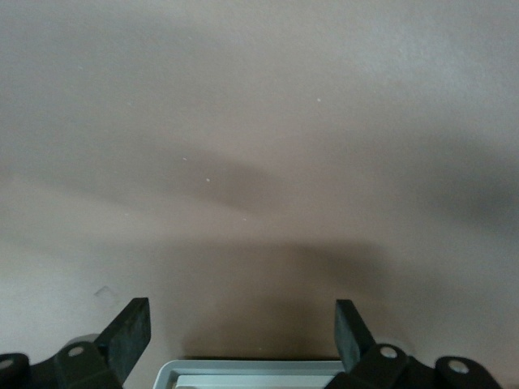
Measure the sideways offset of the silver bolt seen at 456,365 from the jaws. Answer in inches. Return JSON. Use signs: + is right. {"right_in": 2.8}
